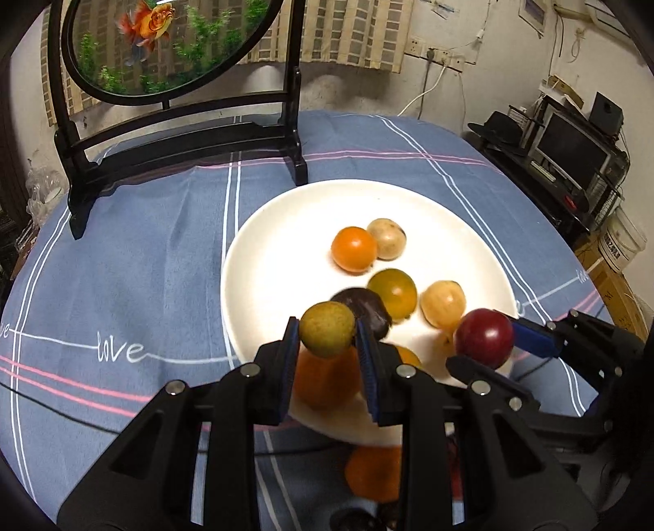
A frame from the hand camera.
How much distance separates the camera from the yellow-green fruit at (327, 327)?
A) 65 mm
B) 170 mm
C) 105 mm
C)

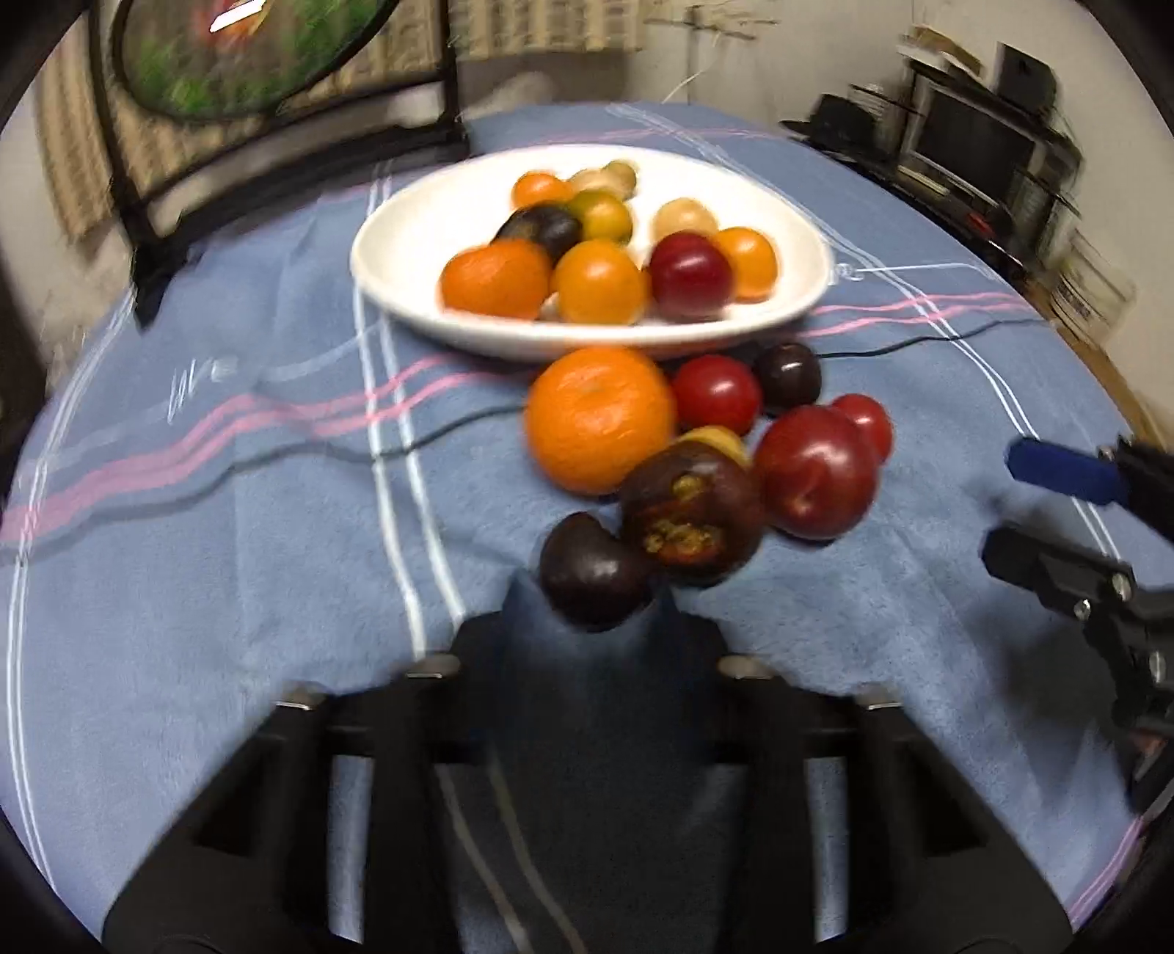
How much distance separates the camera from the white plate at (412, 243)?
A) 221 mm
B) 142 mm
A)

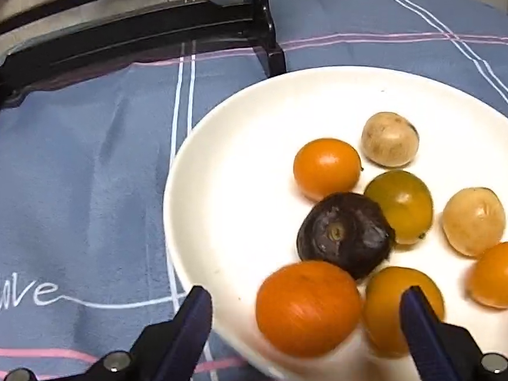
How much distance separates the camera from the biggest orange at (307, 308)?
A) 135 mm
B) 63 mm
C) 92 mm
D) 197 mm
A)

